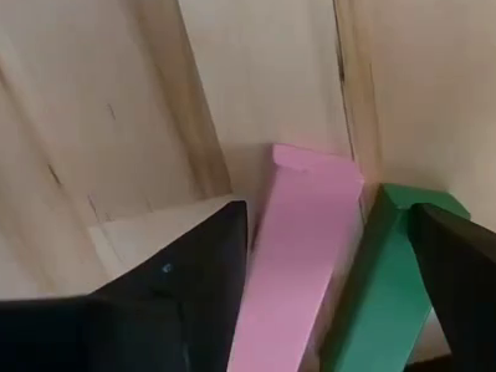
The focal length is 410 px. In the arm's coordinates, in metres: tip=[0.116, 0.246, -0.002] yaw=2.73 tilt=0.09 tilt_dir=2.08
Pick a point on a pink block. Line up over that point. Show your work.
Pink block: pixel (297, 250)
Where the gripper would land: (342, 217)
Error right in the image ≈ -0.012 m
Error up in the image ≈ -0.007 m
Image right, in the arm's axes = (cos(yaw), sin(yaw)) = (cos(2.73), sin(2.73)) = (-0.916, 0.400)
Image up, in the arm's axes = (-sin(yaw), cos(yaw)) = (-0.400, -0.916)
Move = error right × image right + error up × image up = -0.012 × (-0.916, 0.400) + (-0.007) × (-0.400, -0.916) = (0.014, 0.002) m
New position = tip + move = (0.116, 0.246) + (0.014, 0.002) = (0.130, 0.248) m
Distance to move = √(0.014² + 0.002²) = 0.014 m
Lined up to begin with (within 0.02 m)? 0.014 < 0.02, so yes
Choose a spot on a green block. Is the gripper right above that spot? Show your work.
Green block: pixel (388, 273)
Where the gripper would land: (342, 217)
Error right in the image ≈ 0.013 m
Error up in the image ≈ -0.018 m
Image right, in the arm's axes = (cos(yaw), sin(yaw)) = (cos(2.73), sin(2.73)) = (-0.916, 0.400)
Image up, in the arm's axes = (-sin(yaw), cos(yaw)) = (-0.400, -0.916)
Move = error right × image right + error up × image up = 0.013 × (-0.916, 0.400) + (-0.018) × (-0.400, -0.916) = (-0.005, 0.022) m
New position = tip + move = (0.116, 0.246) + (-0.005, 0.022) = (0.111, 0.268) m
Distance to move = √((-0.005)² + 0.022²) = 0.023 m
Lined up (within 0.02 m)? 0.023 ≥ 0.02, so no
